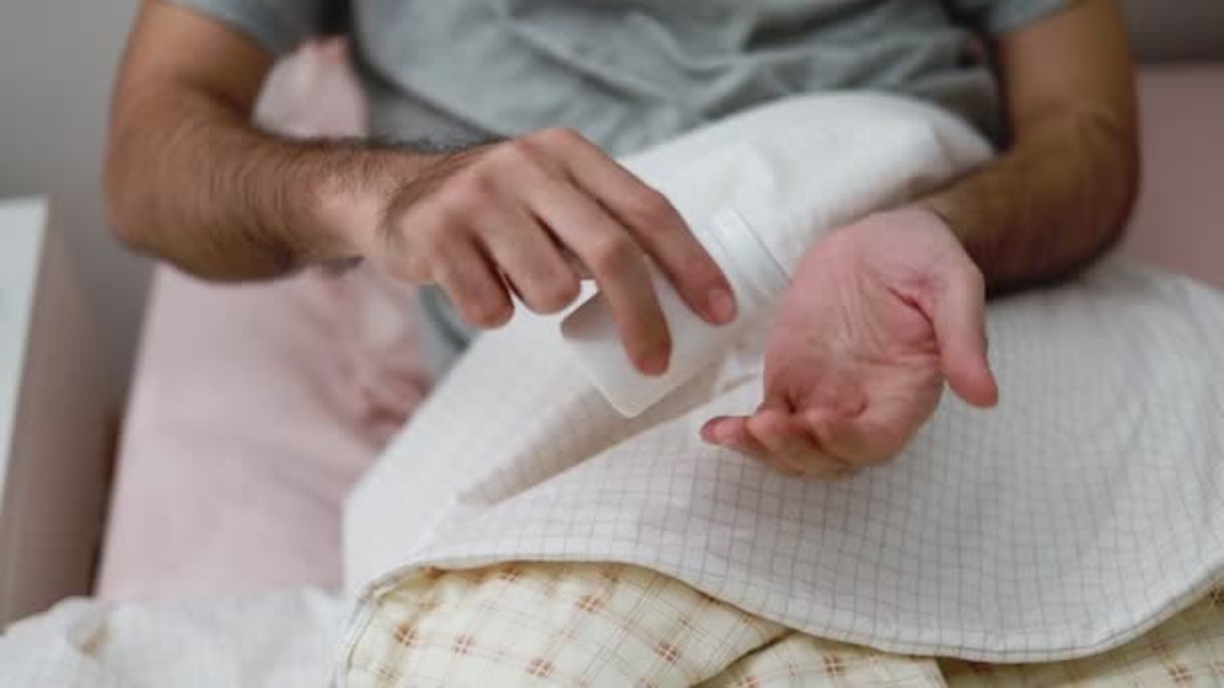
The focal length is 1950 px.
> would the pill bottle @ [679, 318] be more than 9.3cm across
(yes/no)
no
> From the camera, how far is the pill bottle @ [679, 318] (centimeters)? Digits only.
83.1
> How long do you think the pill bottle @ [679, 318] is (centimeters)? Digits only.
9.5
